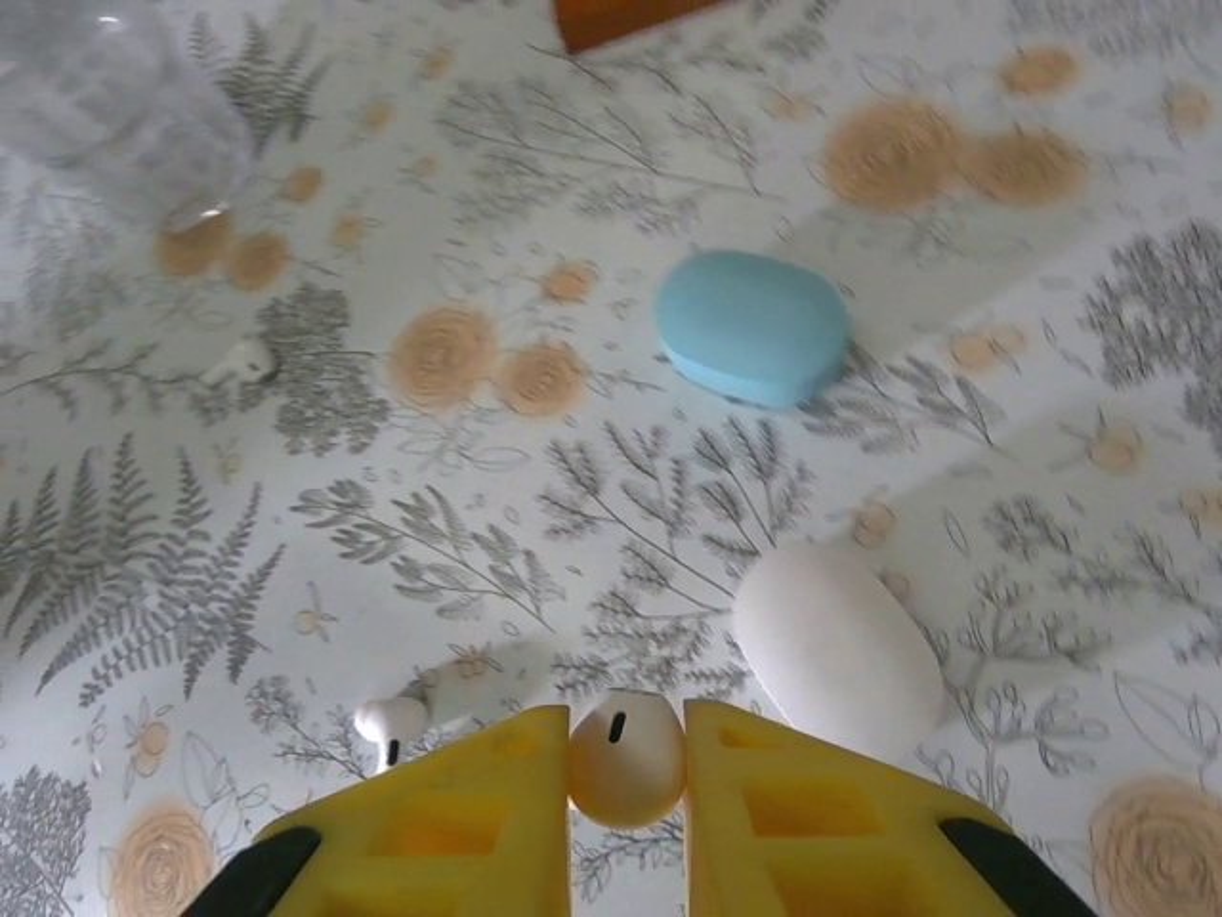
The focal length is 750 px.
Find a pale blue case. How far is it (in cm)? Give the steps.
Pixel: (753, 327)
Edges: (657, 293), (843, 361)
Size in pixels = sqrt((843 - 657)^2 + (361 - 293)^2) = 198 px
Real size: about 6.0 cm
Depth = focal length * real size / size in pixels = 750 * 6.0 / 198 = 22.7 cm
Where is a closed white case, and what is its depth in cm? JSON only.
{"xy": [837, 646], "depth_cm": 18.5}
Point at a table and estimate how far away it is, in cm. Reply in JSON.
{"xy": [459, 249], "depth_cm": 28.8}
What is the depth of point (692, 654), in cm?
22.0
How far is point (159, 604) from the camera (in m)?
0.27
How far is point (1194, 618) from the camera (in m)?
0.19
